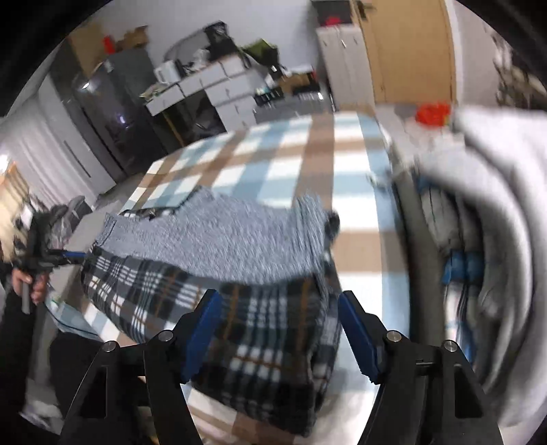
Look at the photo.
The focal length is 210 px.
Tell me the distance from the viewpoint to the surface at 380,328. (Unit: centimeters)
Around 7.6cm.
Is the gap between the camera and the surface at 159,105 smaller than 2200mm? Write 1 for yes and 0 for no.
1
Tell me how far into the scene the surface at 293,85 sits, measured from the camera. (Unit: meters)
Close to 1.004m.
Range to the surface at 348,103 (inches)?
Somewhere near 42.0in.
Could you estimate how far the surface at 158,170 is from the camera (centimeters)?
It's about 60.9cm away.
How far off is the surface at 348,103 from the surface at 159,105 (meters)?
roughly 1.385m
